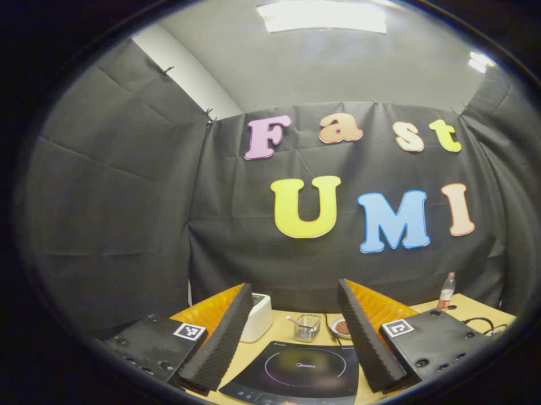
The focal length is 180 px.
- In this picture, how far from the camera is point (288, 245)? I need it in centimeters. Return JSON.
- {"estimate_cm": 83.9}
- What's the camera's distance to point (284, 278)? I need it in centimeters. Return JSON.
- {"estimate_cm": 81.0}
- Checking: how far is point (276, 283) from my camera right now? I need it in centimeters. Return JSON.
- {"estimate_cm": 81.6}
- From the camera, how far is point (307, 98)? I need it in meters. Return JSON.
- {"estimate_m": 2.337}
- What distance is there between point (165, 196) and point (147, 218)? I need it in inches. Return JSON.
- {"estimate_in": 7.3}
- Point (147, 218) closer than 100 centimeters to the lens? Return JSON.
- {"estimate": true}
